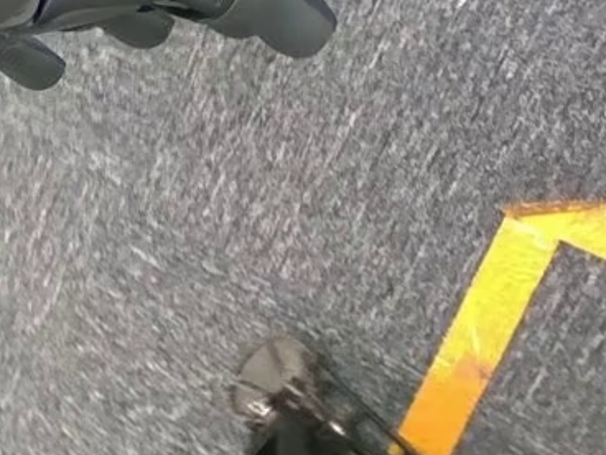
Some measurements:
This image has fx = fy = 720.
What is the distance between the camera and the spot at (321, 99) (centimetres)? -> 45.5cm
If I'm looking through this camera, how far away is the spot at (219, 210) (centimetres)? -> 47.2cm
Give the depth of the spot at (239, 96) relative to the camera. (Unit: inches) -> 18.5in
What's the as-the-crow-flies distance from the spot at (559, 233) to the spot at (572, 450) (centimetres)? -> 11.2cm
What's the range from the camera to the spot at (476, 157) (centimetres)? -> 42.7cm
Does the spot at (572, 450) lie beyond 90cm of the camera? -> no
